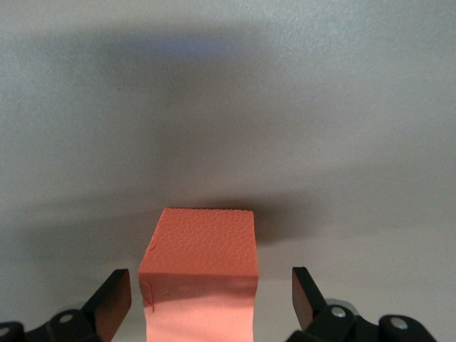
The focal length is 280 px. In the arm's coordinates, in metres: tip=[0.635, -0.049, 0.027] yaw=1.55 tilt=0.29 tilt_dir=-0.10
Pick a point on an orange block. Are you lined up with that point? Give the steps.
Orange block: at (198, 268)
Spot straight below the gripper: (211, 272)
Gap right in the image ~ -0.005 m
Gap up in the image ~ 0.019 m
Image right, in the arm's axes = (cos(yaw), sin(yaw)) = (cos(1.55), sin(1.55)) = (0.021, 1.000)
Image up, in the arm's axes = (-sin(yaw), cos(yaw)) = (-1.000, 0.021)
Move = gap right * image right + gap up * image up = -0.005 * (0.021, 1.000) + 0.019 * (-1.000, 0.021) = (-0.019, -0.005) m
Target = tip + move = (0.635, -0.049) + (-0.019, -0.005) = (0.616, -0.054) m
Length of the move = sqrt((-0.019)**2 + (-0.005)**2) = 0.01965 m
Lined up (within 0.02 m)? 0.01965 < 0.02, so yes
